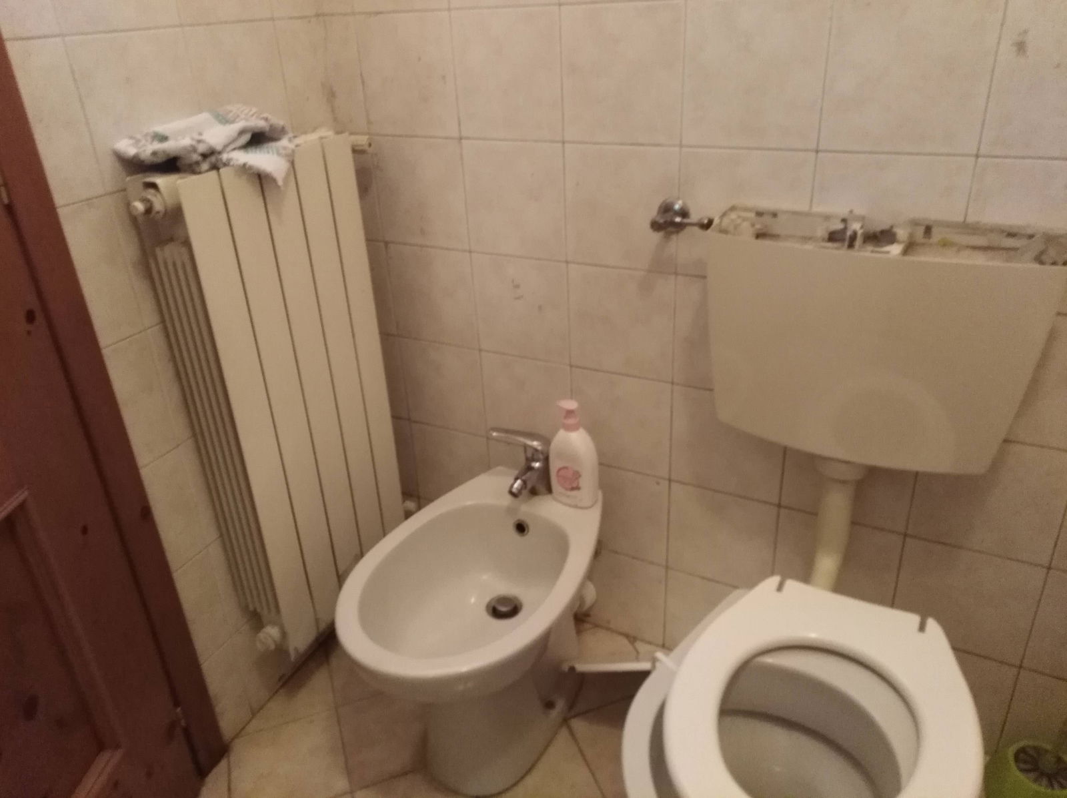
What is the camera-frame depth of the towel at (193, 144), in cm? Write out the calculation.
Edge pixels: (113, 144), (290, 165)
True span across the view ≈ 26.4 cm
Span in pixels = √((290 - 113)² + (165 - 144)²) = 178 px
Focal length ≈ 800 px
Depth = focal length × true span / span in pixels = 800 × 26.4 / 178 = 118.7 cm
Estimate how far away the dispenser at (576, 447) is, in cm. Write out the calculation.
Edge pixels: (570, 399), (576, 508)
True span across the view ≈ 19.3 cm
Span in pixels = √((576 - 570)² + (508 - 399)²) = 109 px
Depth = focal length × true span / span in pixels = 800 × 19.3 / 109 = 141.7 cm
